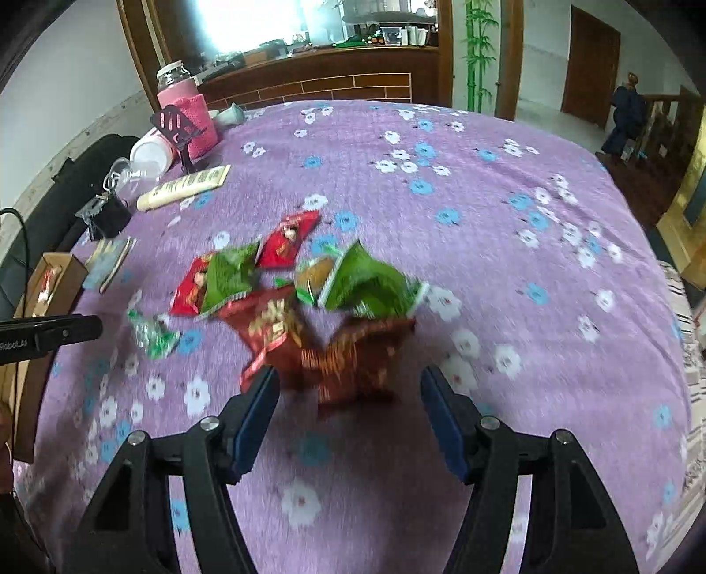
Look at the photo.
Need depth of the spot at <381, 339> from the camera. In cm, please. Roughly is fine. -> about 13 centimetres
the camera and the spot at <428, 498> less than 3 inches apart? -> no
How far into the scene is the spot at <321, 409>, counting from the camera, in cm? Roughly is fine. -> about 14 centimetres
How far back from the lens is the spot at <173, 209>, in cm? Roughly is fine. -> about 27 centimetres
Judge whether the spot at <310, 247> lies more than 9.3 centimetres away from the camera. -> yes
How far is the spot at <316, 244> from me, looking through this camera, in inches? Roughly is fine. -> about 8 inches
